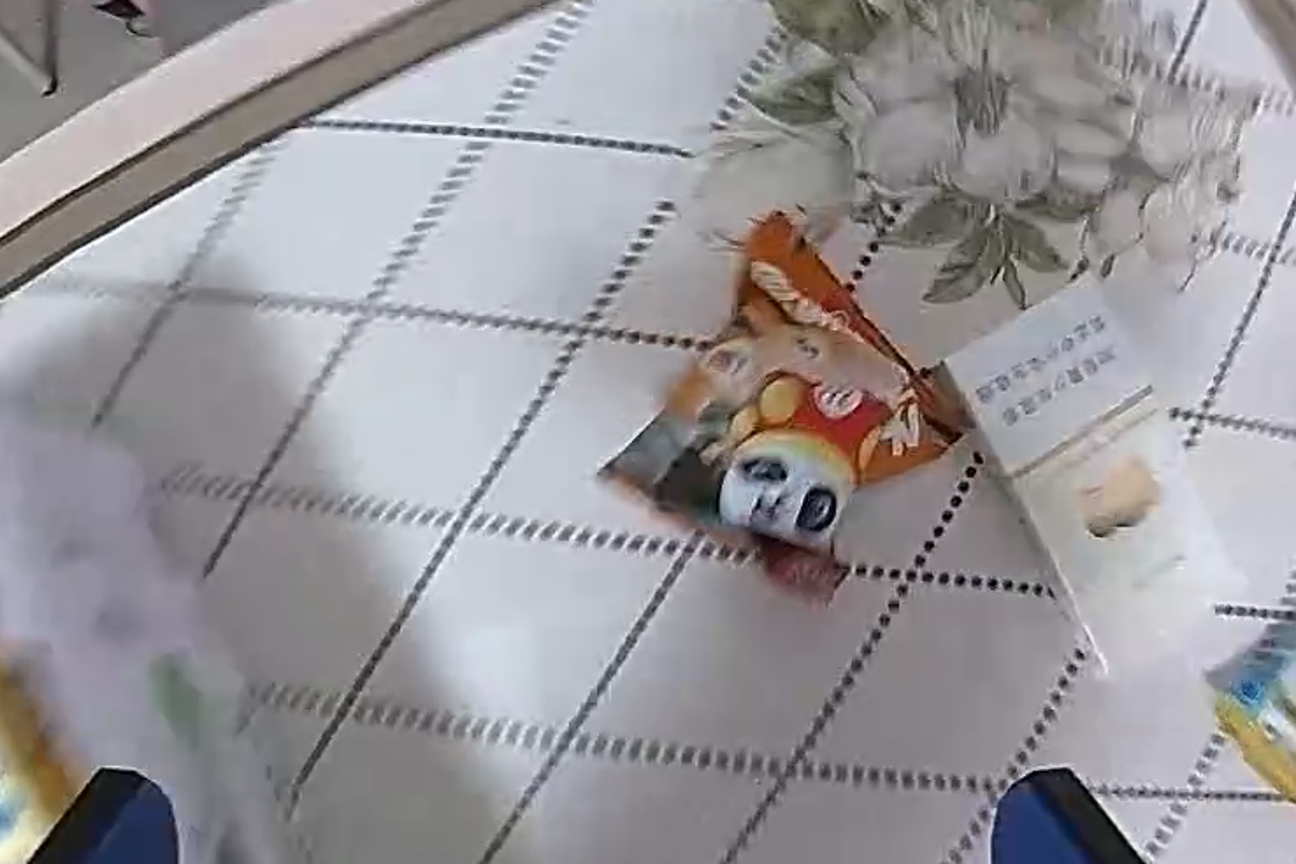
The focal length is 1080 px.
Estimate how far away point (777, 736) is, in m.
0.280
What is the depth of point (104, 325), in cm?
30.4
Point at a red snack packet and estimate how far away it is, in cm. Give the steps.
Position in the image: (798, 406)
Endpoints: (702, 350), (898, 472)
Span in pixels = √((898 − 702)² + (472 − 350)²) = 231 px
True span ≈ 5.7 cm
Distance = focal length × true span ÷ span in pixels = 1080 × 5.7 ÷ 231 = 26.6 cm
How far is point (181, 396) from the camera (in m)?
0.300
